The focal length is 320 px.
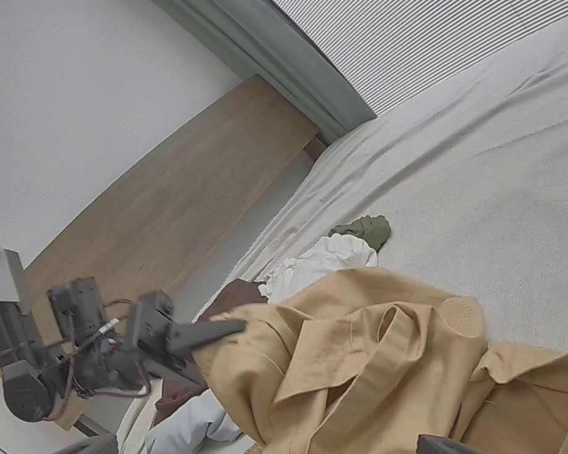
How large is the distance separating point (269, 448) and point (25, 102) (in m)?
1.281

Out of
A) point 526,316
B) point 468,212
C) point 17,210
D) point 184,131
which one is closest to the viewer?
point 526,316

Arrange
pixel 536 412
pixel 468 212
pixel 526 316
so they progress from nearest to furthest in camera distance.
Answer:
pixel 536 412 → pixel 526 316 → pixel 468 212

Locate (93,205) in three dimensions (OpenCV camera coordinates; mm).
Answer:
(-586, -83, 900)

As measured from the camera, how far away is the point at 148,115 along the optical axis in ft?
3.760

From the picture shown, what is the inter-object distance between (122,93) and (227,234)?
2.249 feet

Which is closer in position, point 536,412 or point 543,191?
point 536,412

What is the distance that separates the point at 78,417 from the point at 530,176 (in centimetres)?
111.2

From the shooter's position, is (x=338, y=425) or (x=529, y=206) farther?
(x=529, y=206)

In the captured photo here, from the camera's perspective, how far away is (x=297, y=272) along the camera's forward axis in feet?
1.732

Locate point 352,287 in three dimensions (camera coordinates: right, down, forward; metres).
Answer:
(0.072, 0.062, 0.325)

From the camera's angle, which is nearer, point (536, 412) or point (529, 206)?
point (536, 412)

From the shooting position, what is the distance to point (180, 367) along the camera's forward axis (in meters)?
0.271

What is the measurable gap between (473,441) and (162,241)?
0.960 meters

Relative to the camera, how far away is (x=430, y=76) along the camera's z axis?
111.8 centimetres

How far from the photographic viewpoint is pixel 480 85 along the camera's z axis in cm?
71.6

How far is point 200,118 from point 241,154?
0.689 feet

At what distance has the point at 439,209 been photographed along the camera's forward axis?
448mm

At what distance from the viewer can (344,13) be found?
3.744 ft

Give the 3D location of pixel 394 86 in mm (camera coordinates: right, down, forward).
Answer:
(440, -569, 1228)

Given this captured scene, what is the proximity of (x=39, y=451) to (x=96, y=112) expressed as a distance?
1.133 m

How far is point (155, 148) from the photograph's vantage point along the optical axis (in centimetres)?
106.5

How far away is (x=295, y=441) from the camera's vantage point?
202 millimetres
